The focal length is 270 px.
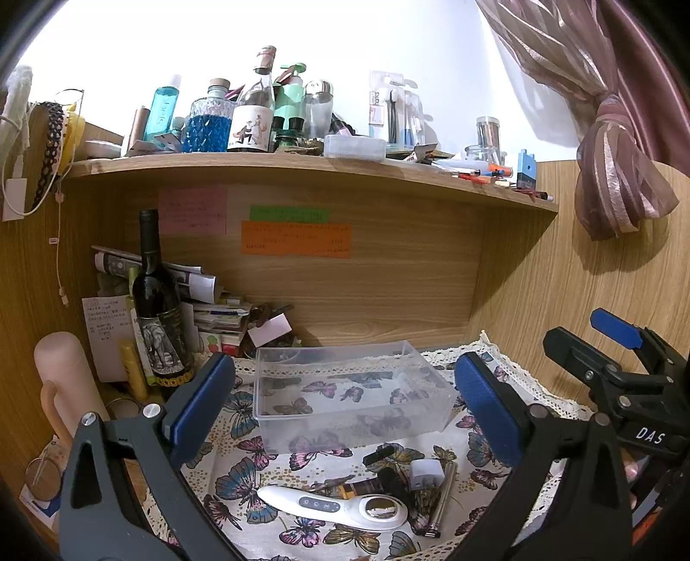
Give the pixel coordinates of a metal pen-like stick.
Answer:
(444, 496)

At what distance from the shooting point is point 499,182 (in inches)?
12.65

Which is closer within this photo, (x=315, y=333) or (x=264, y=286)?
(x=264, y=286)

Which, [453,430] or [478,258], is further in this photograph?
[478,258]

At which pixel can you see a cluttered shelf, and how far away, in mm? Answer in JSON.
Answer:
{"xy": [302, 168], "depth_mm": 253}

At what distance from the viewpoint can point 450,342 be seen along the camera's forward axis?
0.620 meters

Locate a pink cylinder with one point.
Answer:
[65, 388]

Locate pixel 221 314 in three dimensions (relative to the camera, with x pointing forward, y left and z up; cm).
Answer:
(37.7, 19.2, -5.7)

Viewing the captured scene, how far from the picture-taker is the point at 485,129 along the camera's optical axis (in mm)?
440

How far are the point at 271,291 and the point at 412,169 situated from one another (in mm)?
345

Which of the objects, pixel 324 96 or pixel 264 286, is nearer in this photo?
pixel 324 96

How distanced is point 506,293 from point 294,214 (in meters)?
0.458

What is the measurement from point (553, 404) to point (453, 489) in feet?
0.870

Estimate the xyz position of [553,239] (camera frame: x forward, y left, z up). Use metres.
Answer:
(0.360, -0.370, 0.068)

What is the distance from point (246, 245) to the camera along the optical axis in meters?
0.466

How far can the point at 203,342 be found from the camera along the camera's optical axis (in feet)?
1.224

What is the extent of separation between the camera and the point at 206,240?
0.445 m

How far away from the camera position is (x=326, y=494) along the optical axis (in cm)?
21.9

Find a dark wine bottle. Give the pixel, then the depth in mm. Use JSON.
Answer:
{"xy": [158, 310], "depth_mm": 275}

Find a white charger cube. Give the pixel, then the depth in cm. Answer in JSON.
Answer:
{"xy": [426, 473], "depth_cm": 21.7}

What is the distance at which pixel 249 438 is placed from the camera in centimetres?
28.6

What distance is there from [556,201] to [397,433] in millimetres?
460

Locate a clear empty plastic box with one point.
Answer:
[345,392]
